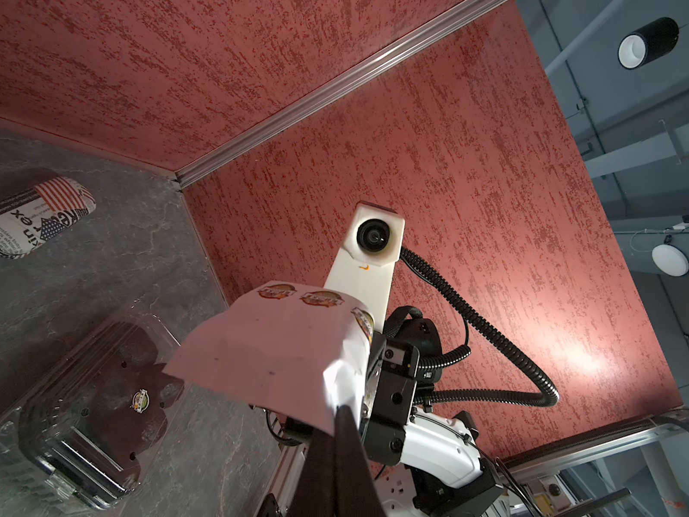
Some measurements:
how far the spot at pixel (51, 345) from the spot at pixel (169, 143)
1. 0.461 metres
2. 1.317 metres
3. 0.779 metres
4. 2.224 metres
1
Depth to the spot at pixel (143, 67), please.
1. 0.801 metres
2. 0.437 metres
2
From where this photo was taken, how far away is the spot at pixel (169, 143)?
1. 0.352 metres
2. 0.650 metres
2
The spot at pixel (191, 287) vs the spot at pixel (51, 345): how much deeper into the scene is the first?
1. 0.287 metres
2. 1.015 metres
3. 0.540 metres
1
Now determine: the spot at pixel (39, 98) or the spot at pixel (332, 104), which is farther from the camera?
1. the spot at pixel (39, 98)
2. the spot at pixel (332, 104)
2
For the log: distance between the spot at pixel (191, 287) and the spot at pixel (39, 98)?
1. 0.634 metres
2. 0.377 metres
2
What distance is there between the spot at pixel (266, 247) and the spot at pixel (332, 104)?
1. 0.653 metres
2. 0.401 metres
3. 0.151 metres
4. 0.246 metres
2
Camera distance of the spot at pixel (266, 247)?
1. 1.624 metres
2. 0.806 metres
2
